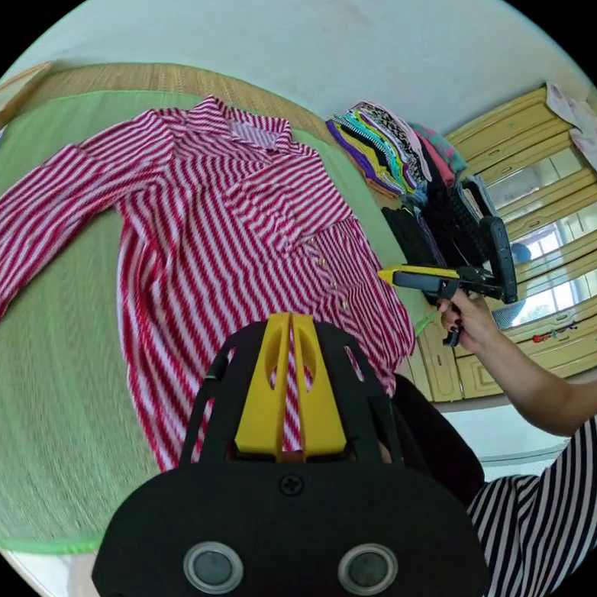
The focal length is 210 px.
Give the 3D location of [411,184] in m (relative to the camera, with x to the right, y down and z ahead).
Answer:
(0.503, -0.521, 0.816)

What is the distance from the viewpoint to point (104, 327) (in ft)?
0.50

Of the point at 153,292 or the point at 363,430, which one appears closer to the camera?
the point at 363,430

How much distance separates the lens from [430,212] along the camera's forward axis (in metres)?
0.95

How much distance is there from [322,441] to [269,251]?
0.927 ft

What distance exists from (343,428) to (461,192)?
48.34 inches

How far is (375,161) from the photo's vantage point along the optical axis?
0.70m

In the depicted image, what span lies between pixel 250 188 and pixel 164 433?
0.35 metres

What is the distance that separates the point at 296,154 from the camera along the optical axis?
1.623 feet

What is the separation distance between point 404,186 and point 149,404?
1.10m

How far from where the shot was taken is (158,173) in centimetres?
23.4

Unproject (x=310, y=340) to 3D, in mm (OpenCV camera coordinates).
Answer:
(6, 20, 101)

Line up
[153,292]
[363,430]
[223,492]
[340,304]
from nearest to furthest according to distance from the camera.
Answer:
[223,492] < [363,430] < [153,292] < [340,304]

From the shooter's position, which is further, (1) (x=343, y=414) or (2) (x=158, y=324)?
(2) (x=158, y=324)

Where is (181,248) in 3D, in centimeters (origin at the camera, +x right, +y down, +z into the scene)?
(-13.9, -6.3, 23.2)

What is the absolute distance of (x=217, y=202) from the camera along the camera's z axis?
287 mm

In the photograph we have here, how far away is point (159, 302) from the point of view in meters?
0.19

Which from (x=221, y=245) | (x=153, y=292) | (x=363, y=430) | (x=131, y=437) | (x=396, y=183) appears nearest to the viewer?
(x=363, y=430)

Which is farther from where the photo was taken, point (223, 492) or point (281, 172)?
point (281, 172)

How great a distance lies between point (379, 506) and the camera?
35mm

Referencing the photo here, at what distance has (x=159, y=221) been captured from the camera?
0.729 feet

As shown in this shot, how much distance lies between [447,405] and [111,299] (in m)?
2.16

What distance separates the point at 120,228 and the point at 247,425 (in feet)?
0.85
